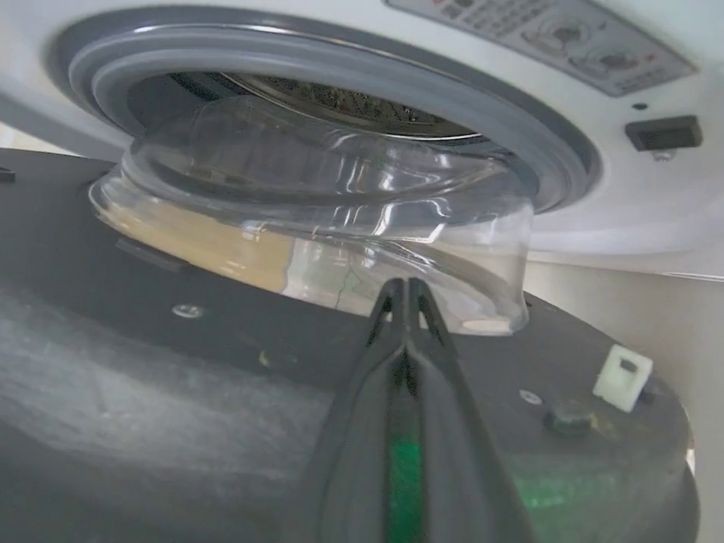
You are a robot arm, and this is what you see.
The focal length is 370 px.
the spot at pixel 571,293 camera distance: 57.7 centimeters
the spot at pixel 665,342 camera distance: 47.1 centimeters
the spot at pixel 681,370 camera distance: 45.4 centimeters
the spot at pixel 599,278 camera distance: 54.2 centimeters
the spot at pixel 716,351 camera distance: 42.8 centimeters
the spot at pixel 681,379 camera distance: 45.3 centimeters
